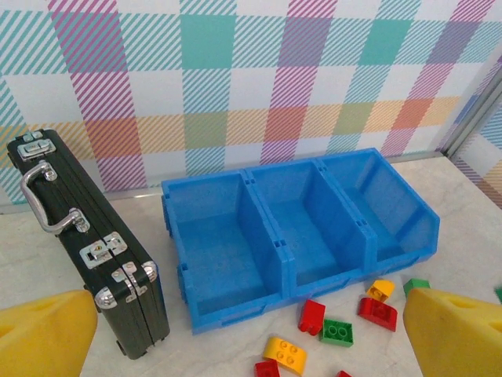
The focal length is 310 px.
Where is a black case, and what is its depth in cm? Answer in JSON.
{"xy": [79, 244], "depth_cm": 31.9}
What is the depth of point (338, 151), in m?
0.79
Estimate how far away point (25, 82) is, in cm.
46.7
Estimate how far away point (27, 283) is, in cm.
49.6
